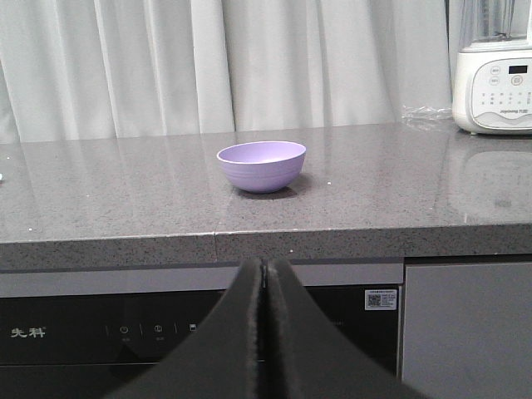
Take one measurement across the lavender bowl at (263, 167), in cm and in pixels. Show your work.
Actual span: about 11.3 cm
Opposite edges: (221, 167), (301, 167)
Span in pixels = 301 - 221 = 80 px
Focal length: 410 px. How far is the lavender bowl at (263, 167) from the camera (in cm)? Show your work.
Distance from the camera = focal length * actual span / span in pixels = 410 * 11.3 / 80 = 57.9 cm
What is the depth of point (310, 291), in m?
0.525
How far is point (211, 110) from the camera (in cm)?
107.7
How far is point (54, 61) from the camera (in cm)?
108.5
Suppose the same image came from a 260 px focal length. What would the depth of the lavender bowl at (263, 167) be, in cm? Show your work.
Distance from the camera = focal length * actual span / span in pixels = 260 * 11.3 / 80 = 36.7 cm
